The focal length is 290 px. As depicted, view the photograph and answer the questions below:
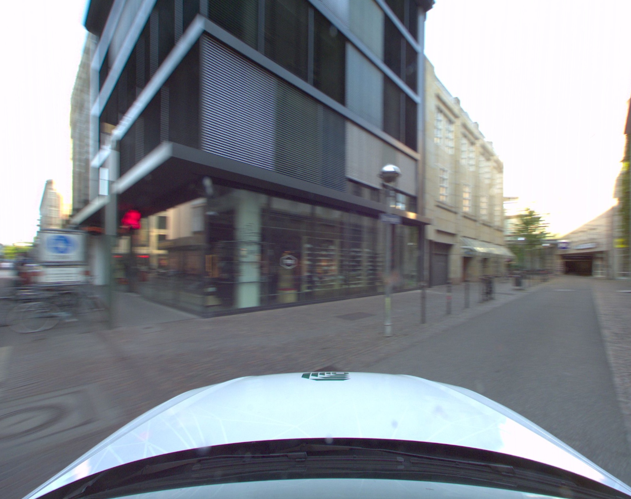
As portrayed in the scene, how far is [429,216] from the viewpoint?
18107 mm

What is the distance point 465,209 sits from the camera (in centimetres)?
2366

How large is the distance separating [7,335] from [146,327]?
273 centimetres

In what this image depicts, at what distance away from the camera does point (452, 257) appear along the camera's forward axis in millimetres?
22184

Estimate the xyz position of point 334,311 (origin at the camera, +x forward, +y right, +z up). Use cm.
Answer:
(865, 56, -186)

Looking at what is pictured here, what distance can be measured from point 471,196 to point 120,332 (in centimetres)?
2660

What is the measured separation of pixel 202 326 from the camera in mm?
6601

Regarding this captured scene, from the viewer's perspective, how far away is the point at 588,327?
6.58 metres

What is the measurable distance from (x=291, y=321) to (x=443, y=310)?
5212 mm

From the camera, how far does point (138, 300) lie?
1128cm

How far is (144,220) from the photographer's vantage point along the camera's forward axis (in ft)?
39.2

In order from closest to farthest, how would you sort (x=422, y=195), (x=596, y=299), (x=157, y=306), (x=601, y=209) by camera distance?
(x=157, y=306) < (x=596, y=299) < (x=422, y=195) < (x=601, y=209)

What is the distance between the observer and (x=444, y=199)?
20.6 m

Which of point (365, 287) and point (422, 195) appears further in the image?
point (422, 195)

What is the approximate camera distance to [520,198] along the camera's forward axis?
44.9 metres

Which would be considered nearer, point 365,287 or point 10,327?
point 10,327

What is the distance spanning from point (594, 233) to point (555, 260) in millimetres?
13380

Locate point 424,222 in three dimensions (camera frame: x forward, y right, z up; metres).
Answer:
(16.74, 6.37, 1.52)

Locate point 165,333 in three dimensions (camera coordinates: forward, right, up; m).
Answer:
(6.09, -3.19, -1.75)

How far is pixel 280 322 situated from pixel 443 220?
16.5 m

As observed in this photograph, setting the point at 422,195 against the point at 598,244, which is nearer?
the point at 422,195

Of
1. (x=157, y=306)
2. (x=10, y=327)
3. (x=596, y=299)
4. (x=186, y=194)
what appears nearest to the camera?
(x=10, y=327)

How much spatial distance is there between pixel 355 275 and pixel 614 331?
27.1 ft
